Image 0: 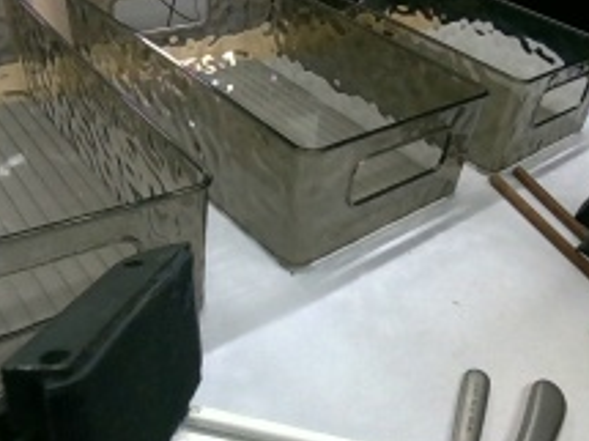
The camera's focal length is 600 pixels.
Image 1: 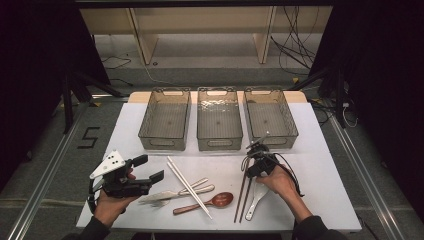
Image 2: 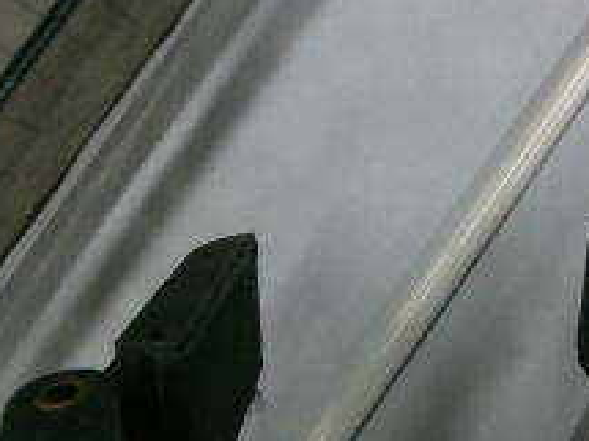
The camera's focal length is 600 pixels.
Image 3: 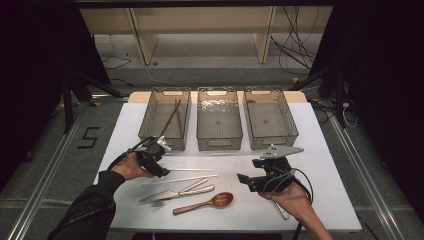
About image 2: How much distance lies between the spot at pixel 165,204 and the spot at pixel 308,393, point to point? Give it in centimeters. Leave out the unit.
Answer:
4.9
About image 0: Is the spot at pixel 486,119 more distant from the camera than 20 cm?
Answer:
yes
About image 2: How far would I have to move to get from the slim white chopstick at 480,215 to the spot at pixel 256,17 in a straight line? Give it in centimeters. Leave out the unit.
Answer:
6.3
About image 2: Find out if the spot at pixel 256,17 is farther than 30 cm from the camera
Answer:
no
